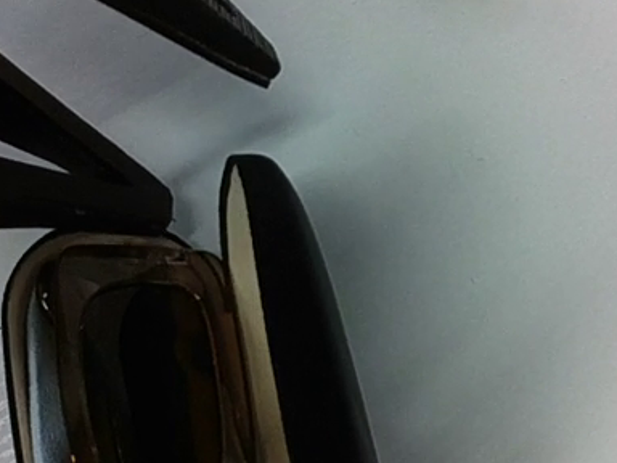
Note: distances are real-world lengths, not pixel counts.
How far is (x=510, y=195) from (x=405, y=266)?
5.0 cm

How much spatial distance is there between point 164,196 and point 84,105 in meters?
0.056

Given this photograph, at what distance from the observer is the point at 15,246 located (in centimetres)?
15.4

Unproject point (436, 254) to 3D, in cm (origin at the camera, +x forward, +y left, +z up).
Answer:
(17.5, -4.1, -0.8)

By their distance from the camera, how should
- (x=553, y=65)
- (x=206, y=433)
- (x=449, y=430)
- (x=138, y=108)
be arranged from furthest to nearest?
(x=553, y=65), (x=138, y=108), (x=449, y=430), (x=206, y=433)

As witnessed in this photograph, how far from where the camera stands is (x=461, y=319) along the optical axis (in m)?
0.168

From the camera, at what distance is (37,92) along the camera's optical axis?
0.138 metres

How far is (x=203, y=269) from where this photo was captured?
0.454 feet

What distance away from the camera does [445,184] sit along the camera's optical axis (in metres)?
0.184

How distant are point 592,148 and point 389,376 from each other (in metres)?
0.128

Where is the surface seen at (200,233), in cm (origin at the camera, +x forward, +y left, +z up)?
(16.5, 3.3, -0.1)

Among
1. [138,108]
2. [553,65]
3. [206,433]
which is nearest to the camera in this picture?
[206,433]

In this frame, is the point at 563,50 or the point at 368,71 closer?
the point at 368,71

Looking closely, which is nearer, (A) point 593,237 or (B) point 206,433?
(B) point 206,433

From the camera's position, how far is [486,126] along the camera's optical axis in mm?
196

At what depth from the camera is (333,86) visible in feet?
0.626

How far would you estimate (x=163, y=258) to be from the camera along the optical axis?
0.135 meters

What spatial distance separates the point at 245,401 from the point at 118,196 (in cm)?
5.8

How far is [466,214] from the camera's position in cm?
18.2

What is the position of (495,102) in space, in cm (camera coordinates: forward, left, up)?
(20.1, -7.2, 5.1)

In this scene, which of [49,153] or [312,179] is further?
[312,179]

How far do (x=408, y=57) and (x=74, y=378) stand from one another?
160 mm

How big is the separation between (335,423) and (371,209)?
10.2 cm
